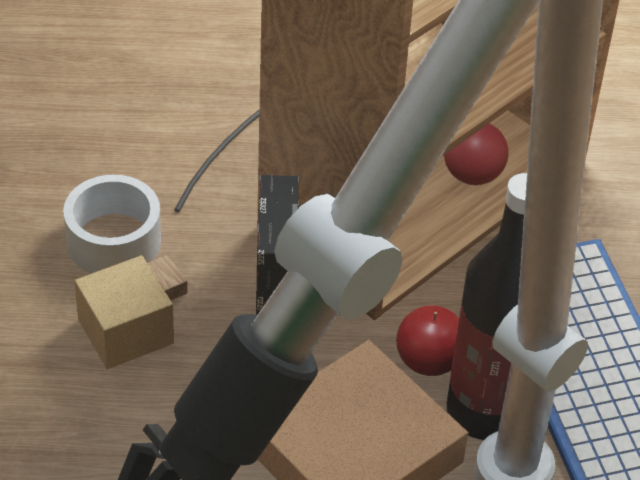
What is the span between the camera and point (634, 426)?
1.66m

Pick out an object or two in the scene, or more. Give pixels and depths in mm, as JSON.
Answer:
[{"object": "box", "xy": [124, 312], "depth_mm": 1672}, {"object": "ball", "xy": [479, 157], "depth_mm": 1820}]

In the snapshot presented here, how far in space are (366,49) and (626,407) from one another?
1.404 ft

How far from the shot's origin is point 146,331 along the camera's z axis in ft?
5.54

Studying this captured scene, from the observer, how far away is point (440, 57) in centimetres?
107.6

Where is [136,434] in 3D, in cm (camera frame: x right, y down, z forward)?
(-16.9, 17.9, 165.4)

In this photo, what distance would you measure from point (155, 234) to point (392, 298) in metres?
0.24

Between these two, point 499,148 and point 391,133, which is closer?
point 391,133

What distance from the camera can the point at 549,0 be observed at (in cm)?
115.1

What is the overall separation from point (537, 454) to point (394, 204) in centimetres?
55.7

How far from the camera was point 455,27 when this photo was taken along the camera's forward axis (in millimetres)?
1076

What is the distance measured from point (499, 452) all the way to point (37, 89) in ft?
2.25

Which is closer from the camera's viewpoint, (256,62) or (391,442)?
(391,442)

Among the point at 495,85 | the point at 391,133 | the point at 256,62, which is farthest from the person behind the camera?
the point at 256,62

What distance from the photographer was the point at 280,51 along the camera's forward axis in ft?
5.34

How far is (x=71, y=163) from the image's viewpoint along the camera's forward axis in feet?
6.17

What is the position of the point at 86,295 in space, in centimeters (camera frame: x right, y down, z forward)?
(-21.8, 5.2, 168.4)

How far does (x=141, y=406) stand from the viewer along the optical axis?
1.68 m
